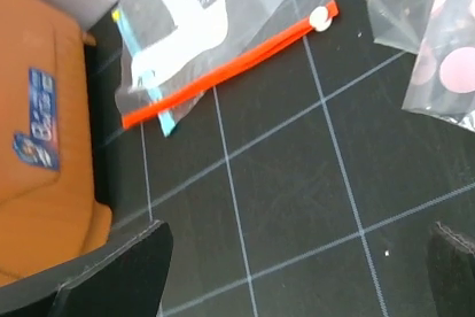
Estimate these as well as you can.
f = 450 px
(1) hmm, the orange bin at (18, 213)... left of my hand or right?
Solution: Left
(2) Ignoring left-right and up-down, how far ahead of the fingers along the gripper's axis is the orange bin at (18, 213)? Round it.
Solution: 15 cm
